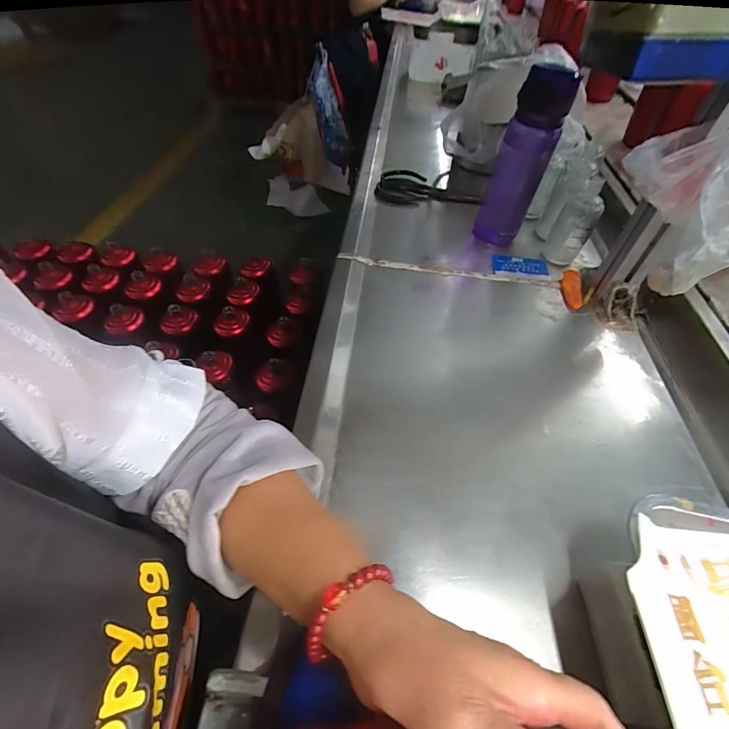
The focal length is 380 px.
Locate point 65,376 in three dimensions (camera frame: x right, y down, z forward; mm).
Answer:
(-154, 6, 195)

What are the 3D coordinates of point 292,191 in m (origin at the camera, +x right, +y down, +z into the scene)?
(-0.370, -0.886, 1.941)

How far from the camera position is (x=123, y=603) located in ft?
0.631

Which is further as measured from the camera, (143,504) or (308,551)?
(143,504)

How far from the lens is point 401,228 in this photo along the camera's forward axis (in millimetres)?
649

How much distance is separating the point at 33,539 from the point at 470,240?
2.132 ft

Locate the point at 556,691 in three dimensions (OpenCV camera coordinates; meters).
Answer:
(0.089, 0.151, 0.175)

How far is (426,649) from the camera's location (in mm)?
170

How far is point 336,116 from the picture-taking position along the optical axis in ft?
4.010

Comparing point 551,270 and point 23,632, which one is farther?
point 551,270

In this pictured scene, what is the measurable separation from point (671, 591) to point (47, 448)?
388 millimetres

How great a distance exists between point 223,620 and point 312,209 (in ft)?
6.258

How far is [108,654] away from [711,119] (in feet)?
2.055

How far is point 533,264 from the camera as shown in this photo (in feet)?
1.979

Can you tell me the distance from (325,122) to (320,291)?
0.846 m

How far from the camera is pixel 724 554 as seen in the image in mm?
280

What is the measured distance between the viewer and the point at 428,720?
0.151 metres

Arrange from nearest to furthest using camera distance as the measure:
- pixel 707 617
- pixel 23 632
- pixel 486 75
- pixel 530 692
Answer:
pixel 23 632, pixel 530 692, pixel 707 617, pixel 486 75

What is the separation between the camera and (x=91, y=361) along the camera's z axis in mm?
226

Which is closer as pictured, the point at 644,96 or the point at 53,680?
the point at 53,680

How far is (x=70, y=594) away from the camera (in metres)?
0.165

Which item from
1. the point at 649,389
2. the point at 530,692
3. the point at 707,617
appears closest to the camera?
the point at 530,692

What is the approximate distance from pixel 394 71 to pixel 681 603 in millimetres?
1636
